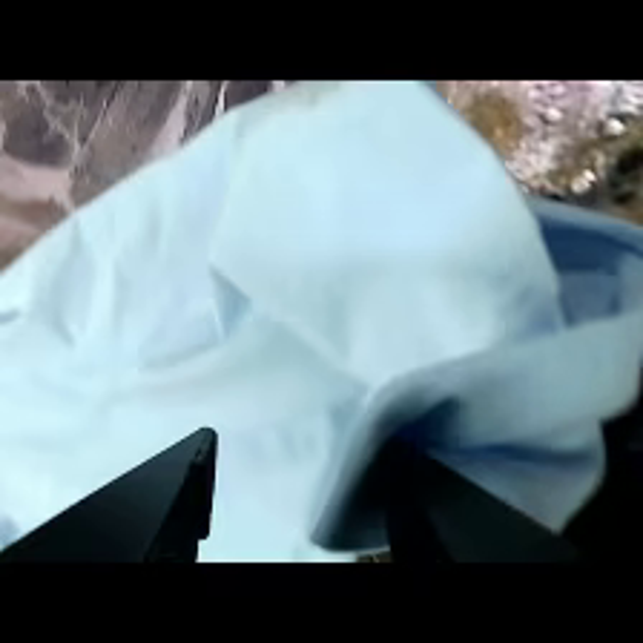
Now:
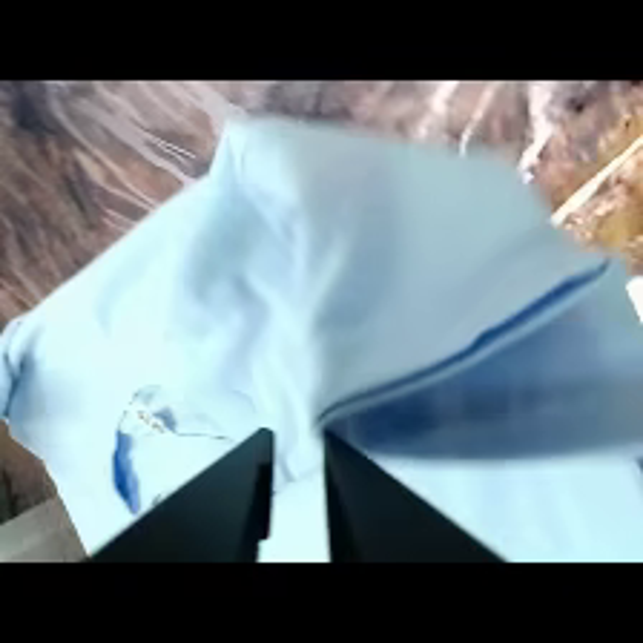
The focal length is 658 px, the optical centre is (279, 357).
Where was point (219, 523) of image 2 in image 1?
on the gripper
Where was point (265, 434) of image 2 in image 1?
on the gripper
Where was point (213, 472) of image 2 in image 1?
on the gripper
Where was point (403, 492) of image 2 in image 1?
on the gripper
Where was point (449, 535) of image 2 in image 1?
on the gripper
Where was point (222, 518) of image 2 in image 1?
on the gripper
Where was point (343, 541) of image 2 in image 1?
on the gripper
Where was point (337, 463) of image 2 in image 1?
on the gripper
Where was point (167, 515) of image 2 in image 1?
on the gripper
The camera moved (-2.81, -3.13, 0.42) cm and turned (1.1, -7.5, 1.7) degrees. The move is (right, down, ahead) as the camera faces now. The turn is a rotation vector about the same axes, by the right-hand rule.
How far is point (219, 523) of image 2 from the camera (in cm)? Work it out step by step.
In image 1: it moves with the camera, so can't triangulate
Depth by eye ≈ 10.7 cm
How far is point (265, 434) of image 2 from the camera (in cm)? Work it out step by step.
In image 1: it moves with the camera, so can't triangulate
Depth by eye ≈ 16.0 cm
